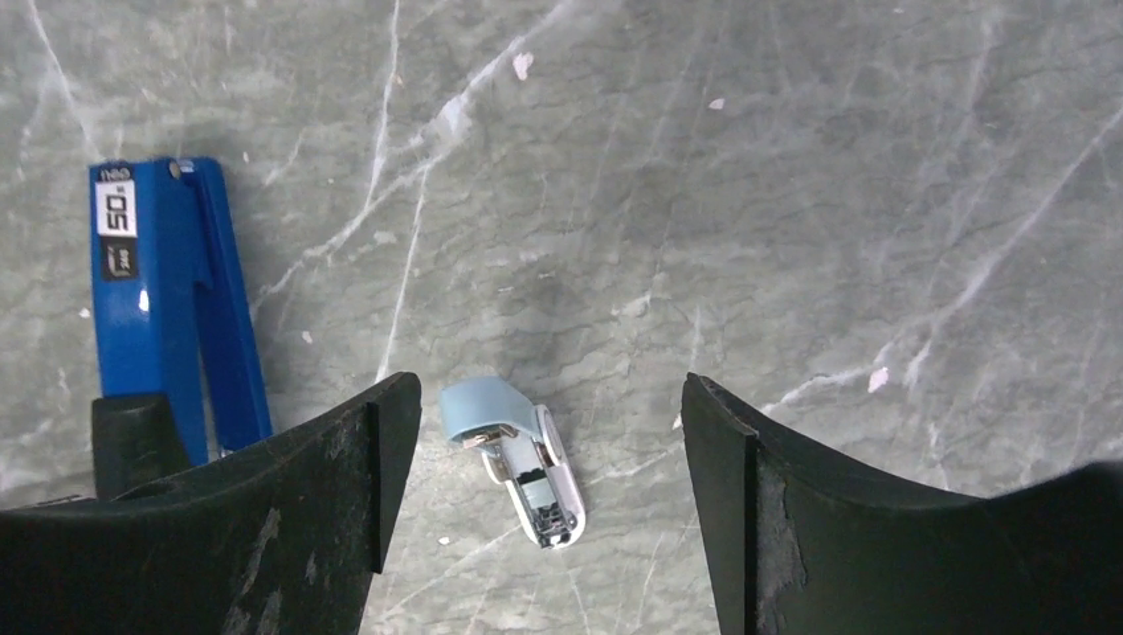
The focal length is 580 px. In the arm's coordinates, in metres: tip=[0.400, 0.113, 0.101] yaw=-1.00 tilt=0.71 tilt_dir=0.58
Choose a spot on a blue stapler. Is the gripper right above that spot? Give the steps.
Blue stapler: pixel (174, 323)
Spot straight below the gripper: (561, 323)
Offset right in the image ≈ -0.135 m
Offset up in the image ≈ 0.007 m
Image right, in the arm's axes = (cos(yaw), sin(yaw)) = (cos(-1.00), sin(-1.00)) = (0.540, -0.841)
Image up, in the arm's axes = (-sin(yaw), cos(yaw)) = (0.841, 0.540)
Move = offset right × image right + offset up × image up = -0.135 × (0.540, -0.841) + 0.007 × (0.841, 0.540) = (-0.067, 0.117) m
New position = tip + move = (0.400, 0.113) + (-0.067, 0.117) = (0.333, 0.230) m
Length of the move = √((-0.067)² + 0.117²) = 0.135 m
Lined up (within 0.02 m)? 0.135 ≥ 0.02, so no
